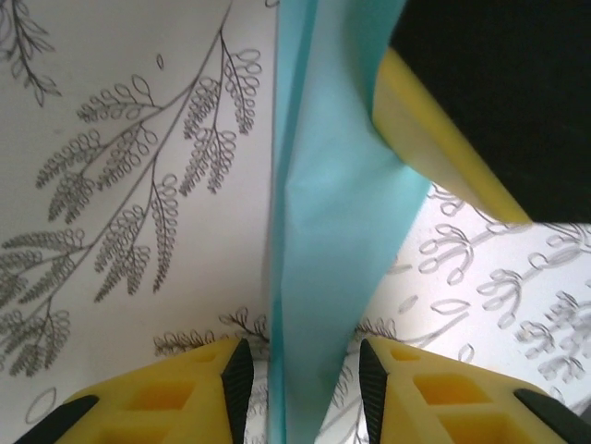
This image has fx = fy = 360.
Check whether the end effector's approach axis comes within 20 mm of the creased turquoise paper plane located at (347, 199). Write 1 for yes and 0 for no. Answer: 0
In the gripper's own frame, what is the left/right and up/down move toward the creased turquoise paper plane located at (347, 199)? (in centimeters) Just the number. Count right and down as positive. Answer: 1.0, -3.8
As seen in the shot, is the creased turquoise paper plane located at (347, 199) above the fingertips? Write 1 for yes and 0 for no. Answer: 1
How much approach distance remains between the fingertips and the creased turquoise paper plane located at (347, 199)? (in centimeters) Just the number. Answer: 1.4
